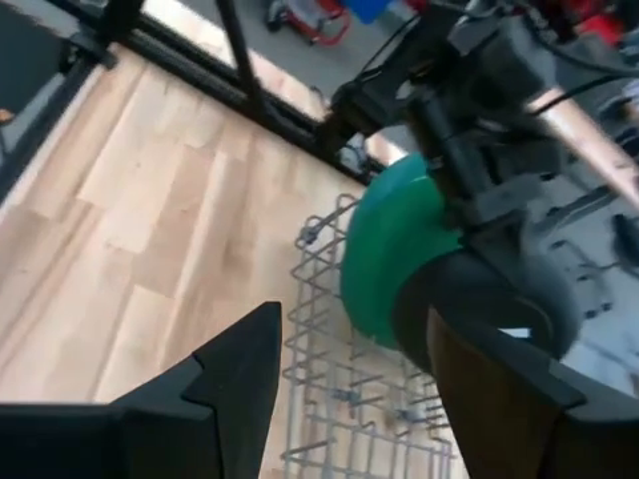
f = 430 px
The range from the camera to the spot at pixel (441, 96) is 0.380 m.
Measured from the camera, the spot at pixel (278, 246) sits behind the spot at pixel (535, 143) by 0.232 m.
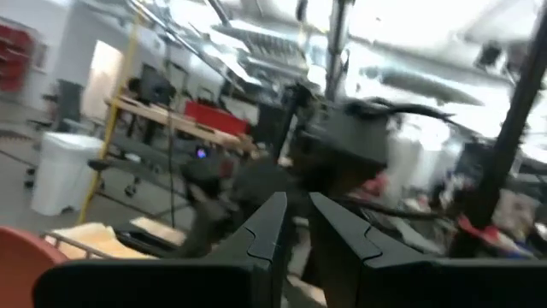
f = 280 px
The range from the camera to the spot at pixel (367, 132) is 0.247 m.
Measured from the camera, the spot at pixel (157, 208) sits behind the spot at pixel (49, 190) by 0.836 m.
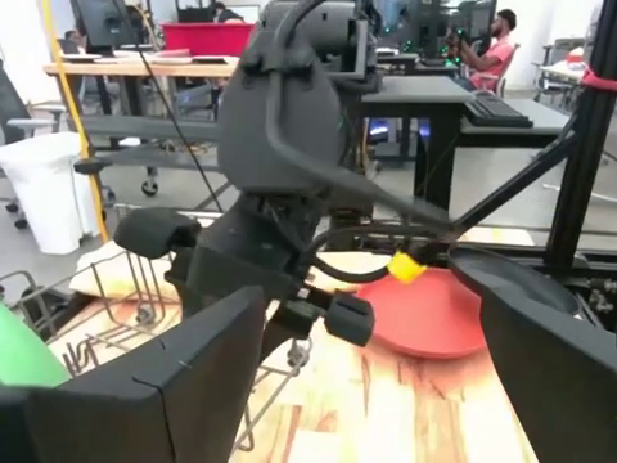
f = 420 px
The range from the camera to the spot at pixel (260, 61) is 0.210 m.
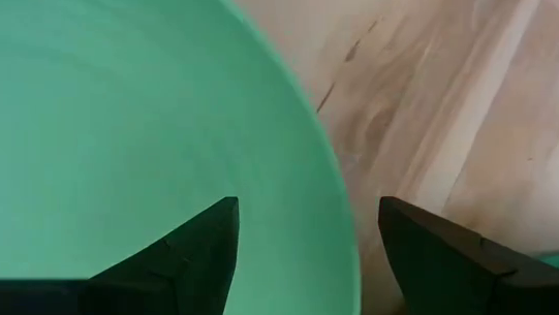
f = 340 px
The range from the camera to the spot at pixel (462, 132) is 0.185 m.
